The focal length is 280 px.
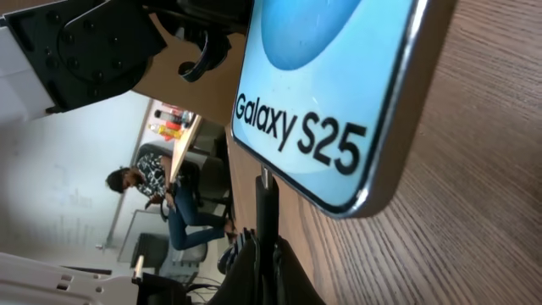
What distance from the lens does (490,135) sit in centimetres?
17.8

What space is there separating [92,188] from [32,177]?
0.46m

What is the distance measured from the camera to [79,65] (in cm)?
16.2

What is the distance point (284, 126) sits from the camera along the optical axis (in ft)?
0.23

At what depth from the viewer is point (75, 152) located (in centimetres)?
231.9

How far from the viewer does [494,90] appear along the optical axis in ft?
0.60

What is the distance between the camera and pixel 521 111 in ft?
0.55

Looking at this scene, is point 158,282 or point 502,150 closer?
point 502,150

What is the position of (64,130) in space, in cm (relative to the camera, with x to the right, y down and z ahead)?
(-165.4, -17.0, 220.9)

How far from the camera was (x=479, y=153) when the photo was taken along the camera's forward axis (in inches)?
7.10

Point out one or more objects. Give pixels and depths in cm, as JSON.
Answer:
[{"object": "charger", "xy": [267, 213], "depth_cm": 8.8}]

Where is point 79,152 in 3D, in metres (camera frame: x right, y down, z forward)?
(-1.615, 0.010, 2.323)

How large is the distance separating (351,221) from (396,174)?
235 mm

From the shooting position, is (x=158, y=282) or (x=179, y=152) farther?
(x=179, y=152)

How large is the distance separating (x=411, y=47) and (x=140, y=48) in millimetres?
167

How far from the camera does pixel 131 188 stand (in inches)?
101.95

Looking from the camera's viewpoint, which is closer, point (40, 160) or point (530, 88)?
point (530, 88)

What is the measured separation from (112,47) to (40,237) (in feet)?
11.17
